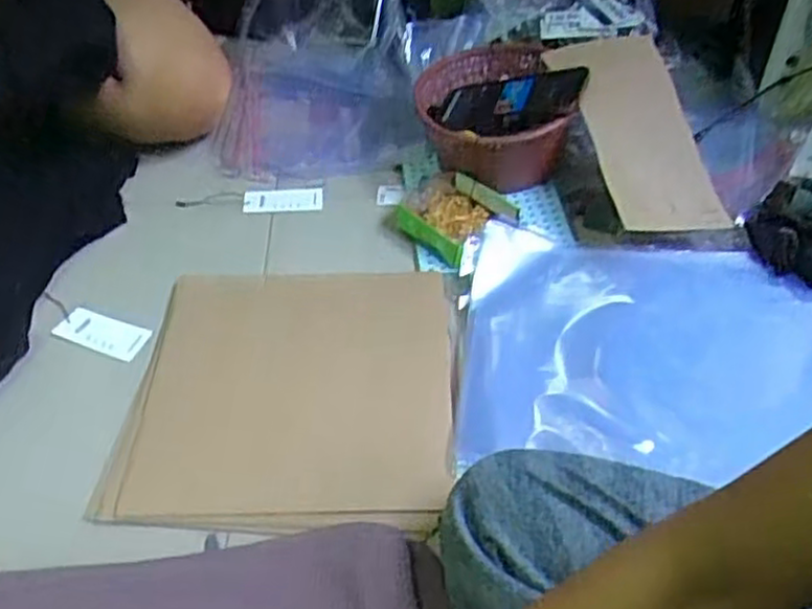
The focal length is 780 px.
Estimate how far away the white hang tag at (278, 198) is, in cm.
88.6
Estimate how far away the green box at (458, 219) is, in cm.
83.4
